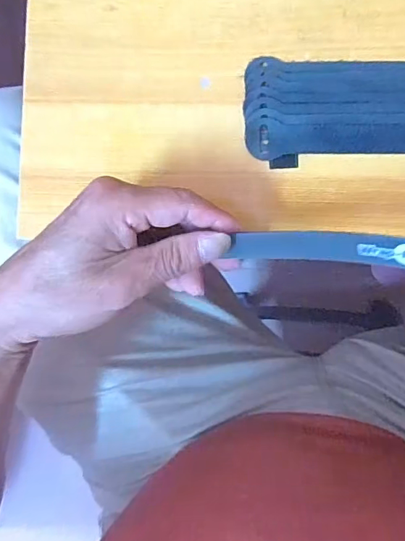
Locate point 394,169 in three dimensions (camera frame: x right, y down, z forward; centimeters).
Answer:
(12.5, -6.7, 29.4)

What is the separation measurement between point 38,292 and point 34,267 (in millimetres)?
13

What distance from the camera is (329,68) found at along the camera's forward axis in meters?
0.29

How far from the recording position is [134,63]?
31.9 cm

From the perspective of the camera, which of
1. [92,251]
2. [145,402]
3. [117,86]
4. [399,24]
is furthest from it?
[145,402]

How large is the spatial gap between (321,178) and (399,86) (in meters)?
0.08

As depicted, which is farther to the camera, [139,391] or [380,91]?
[139,391]

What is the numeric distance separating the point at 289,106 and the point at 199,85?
0.07 metres

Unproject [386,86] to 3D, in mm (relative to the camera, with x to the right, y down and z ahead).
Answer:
(121, -121, 287)

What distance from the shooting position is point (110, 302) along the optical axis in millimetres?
254

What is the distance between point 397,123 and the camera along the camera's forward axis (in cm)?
28.7

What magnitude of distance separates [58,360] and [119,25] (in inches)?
10.40

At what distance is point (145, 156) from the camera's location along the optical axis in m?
0.33

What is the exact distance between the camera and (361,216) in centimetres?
30.5

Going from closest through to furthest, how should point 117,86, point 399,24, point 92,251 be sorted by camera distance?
1. point 92,251
2. point 399,24
3. point 117,86

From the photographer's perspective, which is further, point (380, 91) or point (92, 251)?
point (380, 91)

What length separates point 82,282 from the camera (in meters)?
0.25

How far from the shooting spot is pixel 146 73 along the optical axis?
12.54 inches

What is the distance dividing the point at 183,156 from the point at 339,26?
0.448 feet

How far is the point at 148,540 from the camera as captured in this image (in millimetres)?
303

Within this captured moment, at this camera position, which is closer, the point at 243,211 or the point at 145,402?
the point at 243,211

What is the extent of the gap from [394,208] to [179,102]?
6.39 inches

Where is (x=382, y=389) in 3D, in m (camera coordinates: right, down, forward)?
(0.152, 0.095, 0.410)
